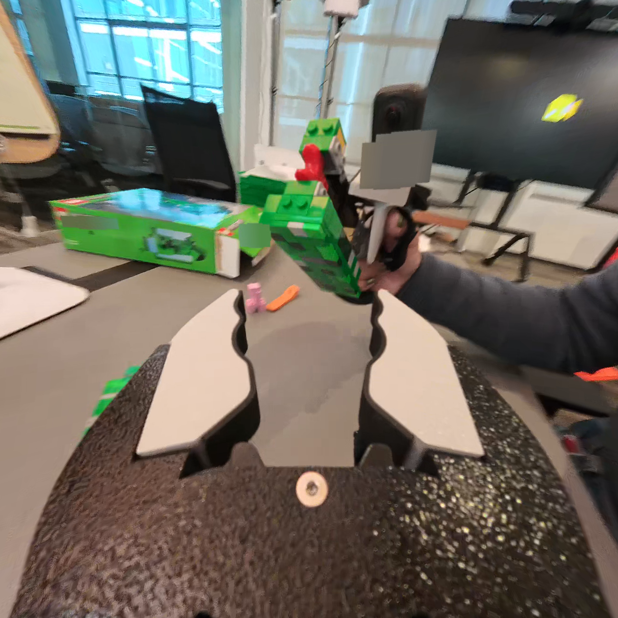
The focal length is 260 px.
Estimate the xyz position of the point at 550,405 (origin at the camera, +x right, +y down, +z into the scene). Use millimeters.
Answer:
(369, 148, 395)

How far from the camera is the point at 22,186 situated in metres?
2.09

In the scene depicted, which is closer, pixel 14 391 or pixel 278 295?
pixel 14 391

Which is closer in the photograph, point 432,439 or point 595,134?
point 432,439

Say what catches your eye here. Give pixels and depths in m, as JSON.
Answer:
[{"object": "tall green lego model", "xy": [311, 234], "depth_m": 0.122}, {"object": "grey table", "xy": [301, 368], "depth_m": 0.285}, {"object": "green lego box", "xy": [147, 227], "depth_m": 0.407}]

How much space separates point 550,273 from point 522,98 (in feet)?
6.39

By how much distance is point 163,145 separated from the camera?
1099mm

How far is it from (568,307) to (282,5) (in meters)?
4.91

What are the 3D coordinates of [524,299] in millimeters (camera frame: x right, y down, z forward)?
(245, -10, 296)

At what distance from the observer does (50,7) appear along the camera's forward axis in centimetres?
371.6

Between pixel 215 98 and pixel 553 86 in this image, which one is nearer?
pixel 553 86

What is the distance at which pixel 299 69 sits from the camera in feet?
11.70

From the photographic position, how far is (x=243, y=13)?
10.384 ft

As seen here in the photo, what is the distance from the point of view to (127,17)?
378.9 centimetres

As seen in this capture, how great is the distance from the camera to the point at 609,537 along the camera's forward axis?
186 mm

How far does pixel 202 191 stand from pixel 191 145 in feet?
1.19

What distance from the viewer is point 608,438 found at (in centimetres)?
24.9

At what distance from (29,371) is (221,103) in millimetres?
4963
